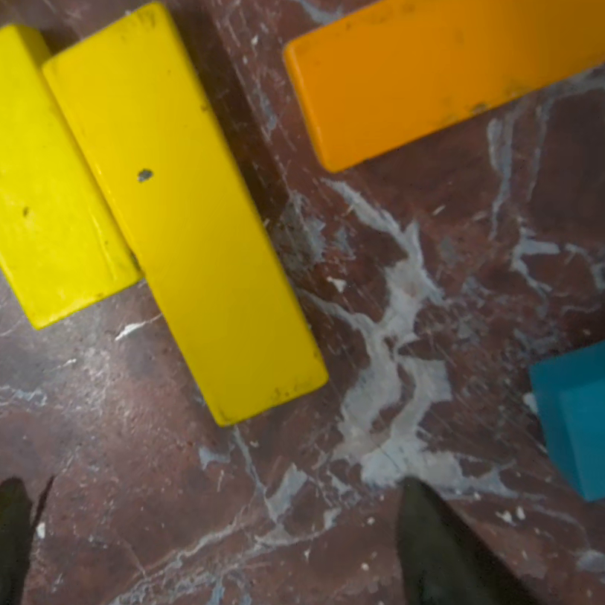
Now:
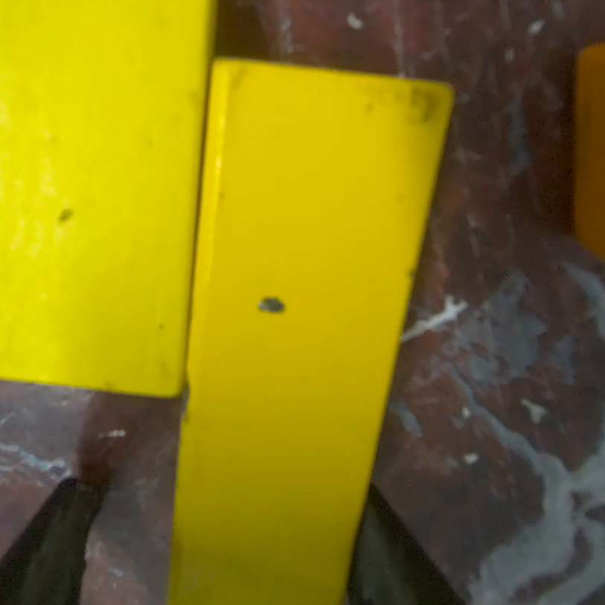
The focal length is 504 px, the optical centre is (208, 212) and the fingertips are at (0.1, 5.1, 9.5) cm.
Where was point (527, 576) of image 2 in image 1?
[375, 410]
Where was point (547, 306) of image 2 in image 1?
[320, 210]
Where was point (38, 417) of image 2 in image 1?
[18, 361]
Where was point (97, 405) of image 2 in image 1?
[53, 343]
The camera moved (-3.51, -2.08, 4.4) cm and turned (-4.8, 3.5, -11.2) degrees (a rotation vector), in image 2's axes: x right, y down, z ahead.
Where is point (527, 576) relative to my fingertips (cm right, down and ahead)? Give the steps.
Same point in image 1: (375, 410)
Lens distortion: small
Without the rotation = (375, 410) rotated by (4.8, -3.5, 11.2) degrees = (302, 384)
Disparity in x = 302 - 527 = -225 px
Pixels from centre = 302 - 208 = 94 px
Depth = (focal length * move right - pixels from centre * move ahead) / disparity = (504 * (-3.51) - 94 * 4.4) / (-225) = (-1769.04 - 413.6) / (-225) = -2182.64 / (-225) = 9.7 cm
Right of the camera ~ 6.2 cm
Down from the camera ~ 6.5 cm
From the fingertips = (right, down, depth) - fingertips = (6.2, 6.5, 9.7) - (0.1, 5.1, 9.5) = (6.1, 1.4, 0.2) cm
Between the fingers? no
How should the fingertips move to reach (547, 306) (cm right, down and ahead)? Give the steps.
Same point in image 1: (320, 210)
Lens distortion: small
Without the rotation = (320, 210) rotated by (4.8, -3.5, 11.2) degrees = (291, 187)
Disparity in x = 291 - 547 = -256 px
Pixels from centre = 291 - 208 = 83 px
Depth = (focal length * move right - pixels from centre * move ahead) / disparity = (504 * (-3.51) - 83 * 4.4) / (-256) = (-1769.04 - 365.2) / (-256) = -2134.24 / (-256) = 8.3 cm
Right of the camera = (x - centre x) * depth / focal length = (547 - 208) * 8.3 / 504 = 5.6 cm
Down from the camera = (y - centre y) * depth / focal length = (306 - 212) * 8.3 / 504 = 1.5 cm
From the fingertips = (right, down, depth) - fingertips = (5.6, 1.5, 8.3) - (0.1, 5.1, 9.5) = (5.5, -3.6, -1.2) cm
Between the fingers? no
